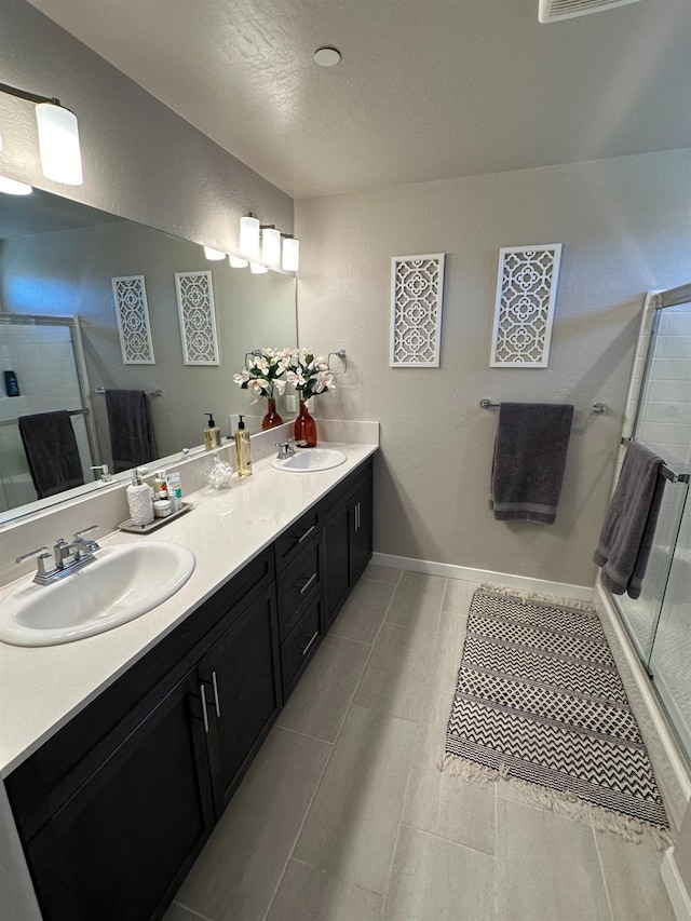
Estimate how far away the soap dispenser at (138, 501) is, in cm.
142.0
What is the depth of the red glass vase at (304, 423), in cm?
253.5
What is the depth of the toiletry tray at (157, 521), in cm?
141.9
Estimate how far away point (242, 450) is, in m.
1.987
